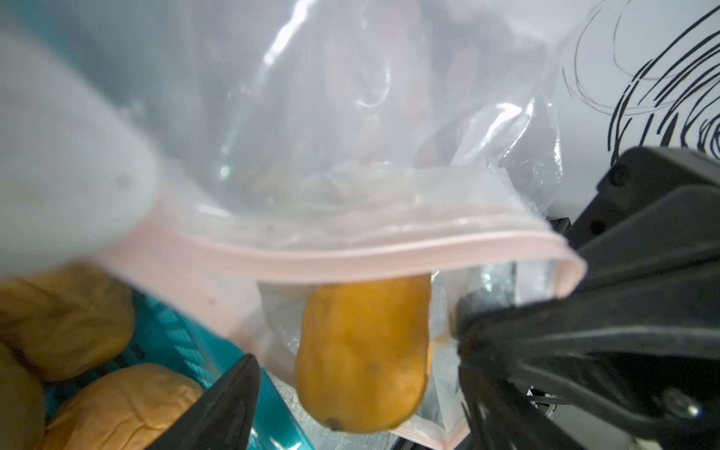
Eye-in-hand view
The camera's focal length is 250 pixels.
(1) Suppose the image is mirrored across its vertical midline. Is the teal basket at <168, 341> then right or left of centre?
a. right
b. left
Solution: a.
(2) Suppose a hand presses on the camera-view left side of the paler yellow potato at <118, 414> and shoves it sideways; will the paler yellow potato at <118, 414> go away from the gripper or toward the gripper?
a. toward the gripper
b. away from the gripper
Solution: a.
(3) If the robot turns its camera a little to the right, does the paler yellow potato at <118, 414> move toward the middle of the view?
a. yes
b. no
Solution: b.
